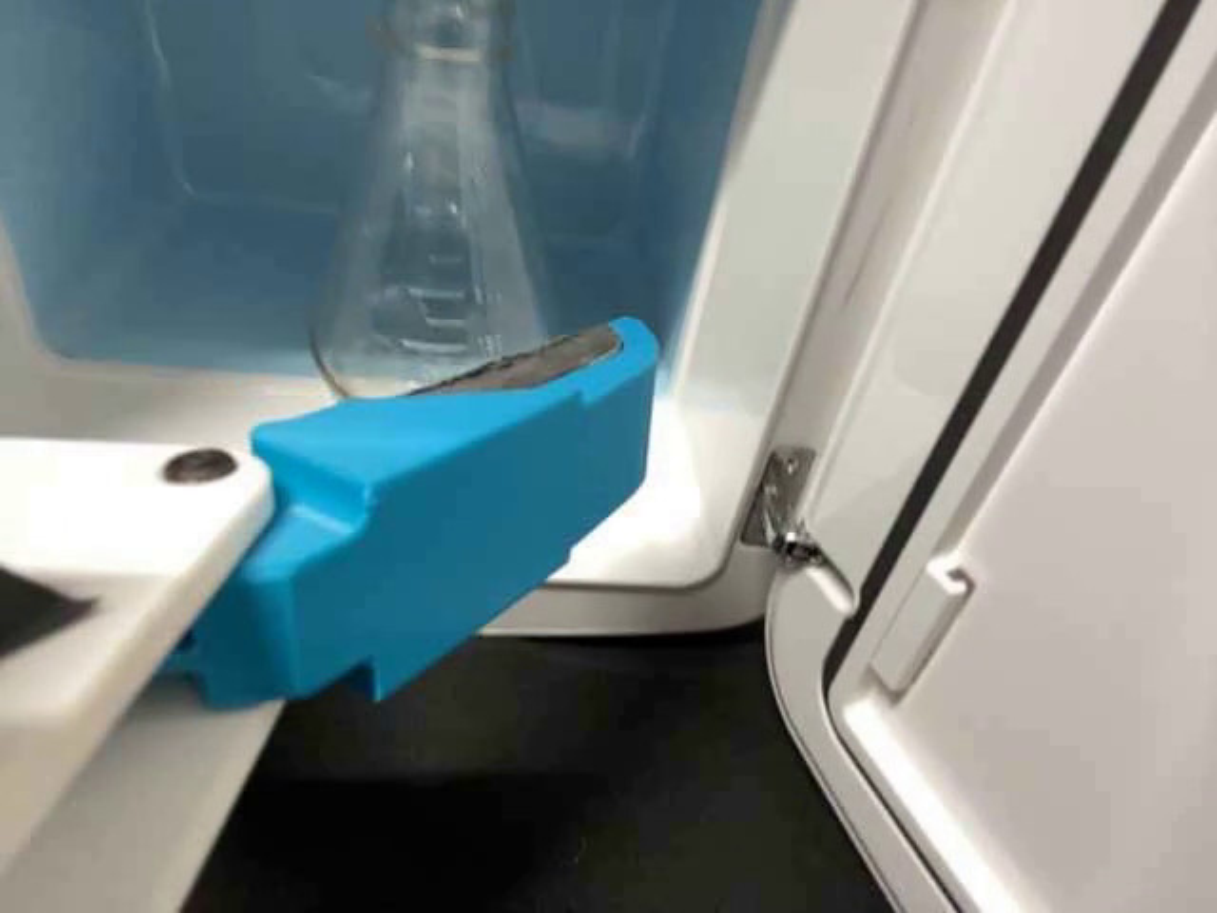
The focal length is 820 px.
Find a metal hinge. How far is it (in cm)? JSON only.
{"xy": [774, 524], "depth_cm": 20.9}
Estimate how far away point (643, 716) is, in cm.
23.1
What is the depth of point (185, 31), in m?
0.315
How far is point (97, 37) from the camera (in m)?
0.276
